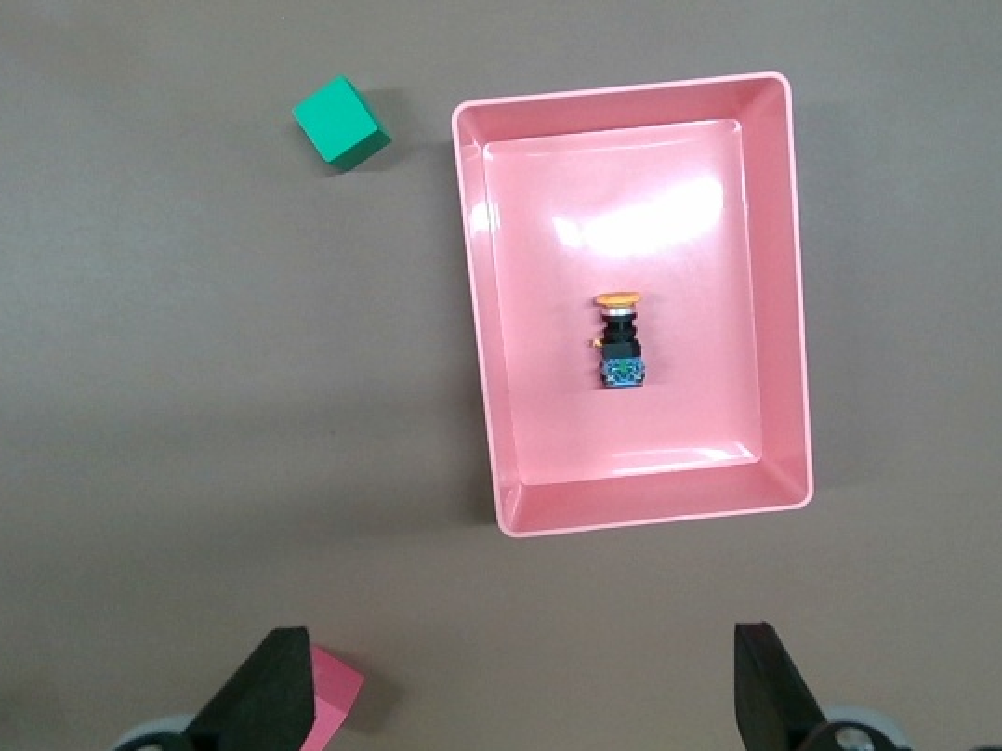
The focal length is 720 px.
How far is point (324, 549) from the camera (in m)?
0.648
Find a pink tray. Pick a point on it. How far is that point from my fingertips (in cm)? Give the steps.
Where the fingertips would meet: pixel (524, 636), depth ≈ 16.4 cm
Pink tray: pixel (655, 190), depth ≈ 60.6 cm
Forward = object depth - fingertip depth = 60.6 - 16.4 = 44.2 cm
Right of the fingertips ≈ 8.1 cm
Down from the fingertips ≈ -21.5 cm
Distance = √(forward² + right² + down²) = √(44.2² + 8.1² + (-21.5)²) = 49.8 cm
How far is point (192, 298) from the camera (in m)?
0.615
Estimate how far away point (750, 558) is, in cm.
65.4
